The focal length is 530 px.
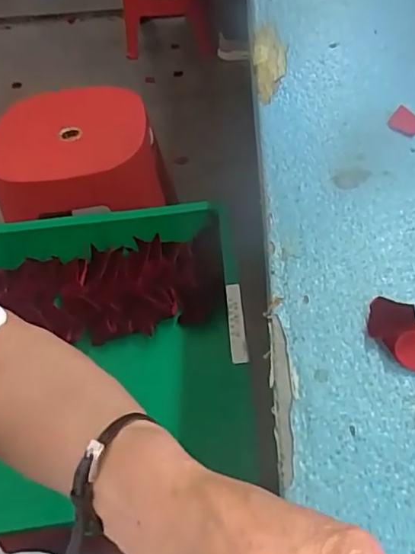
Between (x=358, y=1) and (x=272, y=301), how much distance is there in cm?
52.2

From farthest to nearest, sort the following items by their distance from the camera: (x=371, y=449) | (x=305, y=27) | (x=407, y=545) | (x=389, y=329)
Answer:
(x=305, y=27), (x=389, y=329), (x=371, y=449), (x=407, y=545)

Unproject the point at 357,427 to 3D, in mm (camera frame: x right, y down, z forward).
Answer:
(91, 91, 325)

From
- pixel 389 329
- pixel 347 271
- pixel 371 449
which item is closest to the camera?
pixel 371 449

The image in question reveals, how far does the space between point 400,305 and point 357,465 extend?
0.393 ft

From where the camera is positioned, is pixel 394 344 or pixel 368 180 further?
pixel 368 180

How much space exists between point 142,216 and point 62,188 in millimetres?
363

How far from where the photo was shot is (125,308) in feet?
2.205

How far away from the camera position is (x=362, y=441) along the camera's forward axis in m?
0.319

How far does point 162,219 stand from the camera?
702mm

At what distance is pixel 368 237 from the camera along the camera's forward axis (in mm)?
416

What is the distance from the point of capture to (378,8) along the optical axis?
26.04 inches

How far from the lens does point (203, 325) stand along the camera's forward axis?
0.677 metres

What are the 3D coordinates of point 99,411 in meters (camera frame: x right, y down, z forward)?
(-0.054, 0.066, 0.279)

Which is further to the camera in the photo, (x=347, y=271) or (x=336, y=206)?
(x=336, y=206)

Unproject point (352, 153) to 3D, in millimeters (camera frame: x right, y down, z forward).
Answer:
(139, -119, 491)

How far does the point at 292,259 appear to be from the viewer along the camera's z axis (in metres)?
0.413

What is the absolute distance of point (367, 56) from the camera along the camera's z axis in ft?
1.950

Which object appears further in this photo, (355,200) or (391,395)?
(355,200)

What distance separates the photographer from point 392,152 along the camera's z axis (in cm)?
48.4

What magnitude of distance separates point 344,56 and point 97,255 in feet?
1.355

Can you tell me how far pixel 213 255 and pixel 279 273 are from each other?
0.286 metres

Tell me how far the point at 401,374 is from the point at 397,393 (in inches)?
0.53
